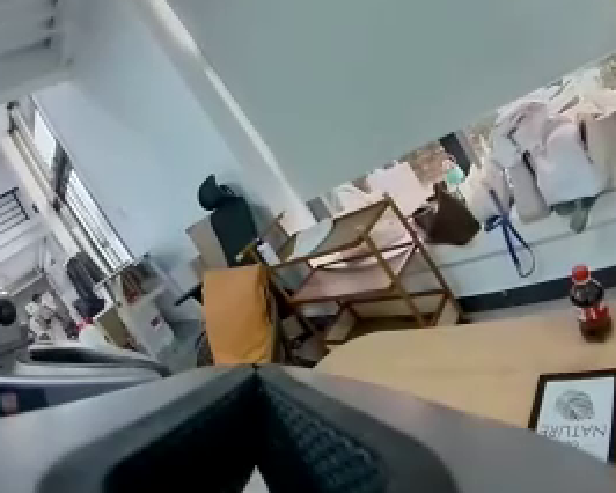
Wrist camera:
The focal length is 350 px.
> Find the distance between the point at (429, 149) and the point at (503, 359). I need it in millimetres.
around 1273 mm
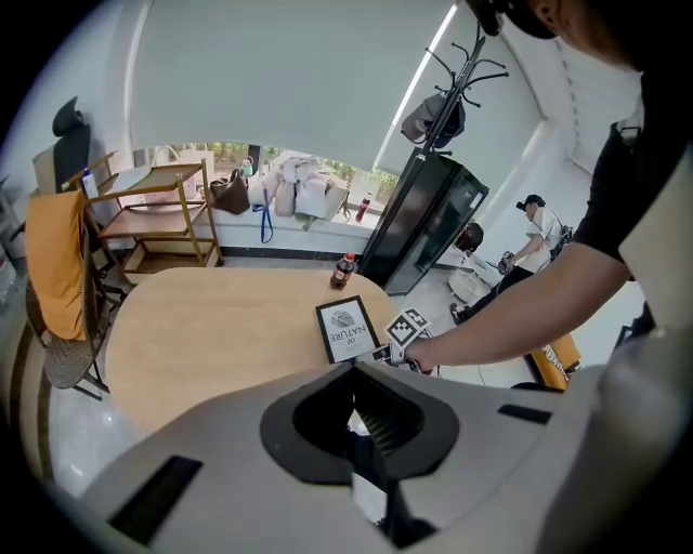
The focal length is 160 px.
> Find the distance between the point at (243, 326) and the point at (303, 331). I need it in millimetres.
around 175 mm
